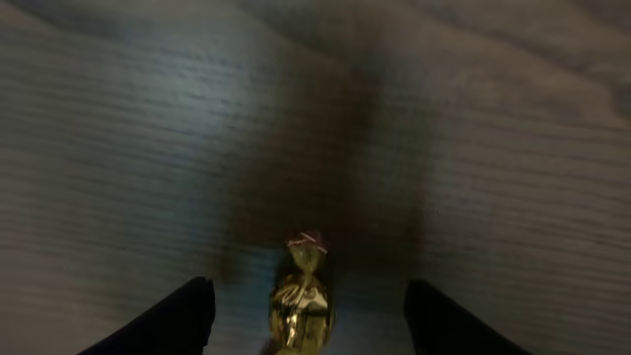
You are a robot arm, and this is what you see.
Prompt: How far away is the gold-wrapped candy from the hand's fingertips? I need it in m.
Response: 0.013

